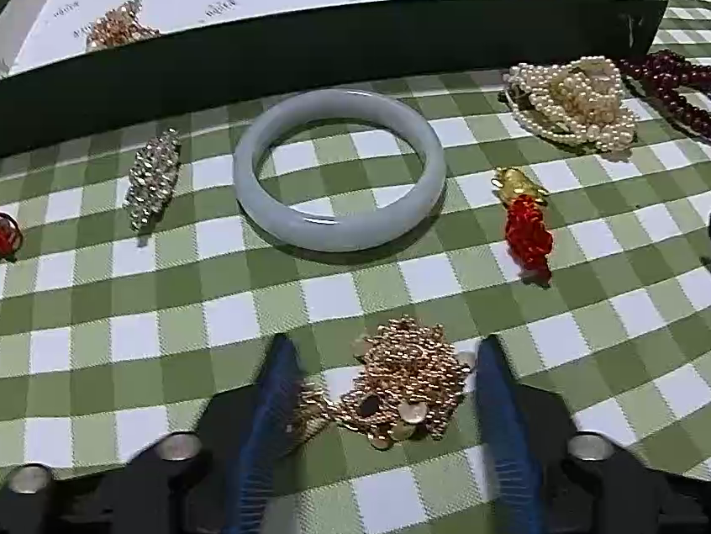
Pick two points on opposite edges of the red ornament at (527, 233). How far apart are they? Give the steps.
Real size ≈ 2.6 cm
Endpoints: (512, 198), (546, 278)
Size in the image = √((546 - 512)² + (278 - 198)²) = 87 px
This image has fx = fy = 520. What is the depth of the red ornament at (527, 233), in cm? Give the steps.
Depth = focal length · real size / size in the image = 520 · 2.6 / 87 = 15.5 cm
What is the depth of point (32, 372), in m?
0.118
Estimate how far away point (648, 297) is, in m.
0.145
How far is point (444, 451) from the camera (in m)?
0.115
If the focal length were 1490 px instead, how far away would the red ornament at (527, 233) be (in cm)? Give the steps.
Depth = focal length · real size / size in the image = 1490 · 2.6 / 87 = 44.5 cm
